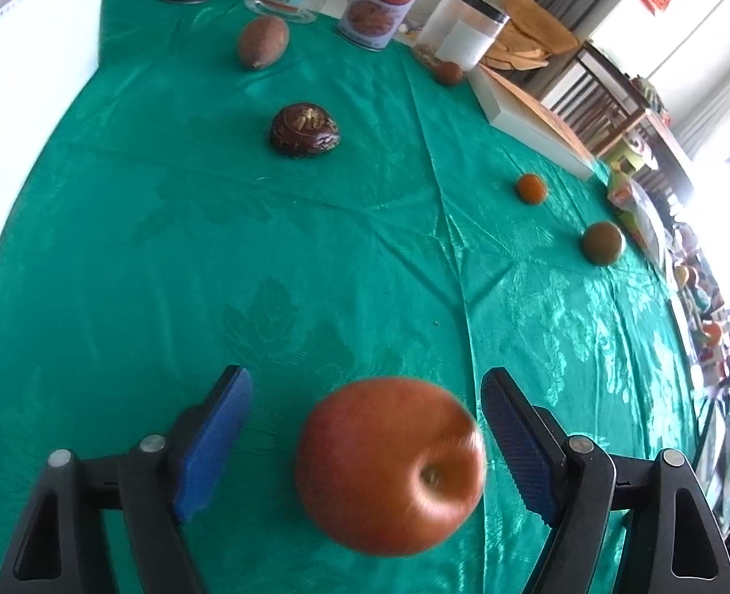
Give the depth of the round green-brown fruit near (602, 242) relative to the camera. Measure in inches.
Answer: approximately 12 inches
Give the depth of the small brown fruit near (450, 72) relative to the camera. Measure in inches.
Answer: approximately 14 inches
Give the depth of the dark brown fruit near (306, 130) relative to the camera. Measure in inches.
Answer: approximately 8 inches
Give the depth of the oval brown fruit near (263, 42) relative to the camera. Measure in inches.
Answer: approximately 8 inches
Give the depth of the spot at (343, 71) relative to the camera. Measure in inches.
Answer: approximately 11 inches
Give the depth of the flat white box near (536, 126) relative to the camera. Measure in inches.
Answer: approximately 15 inches
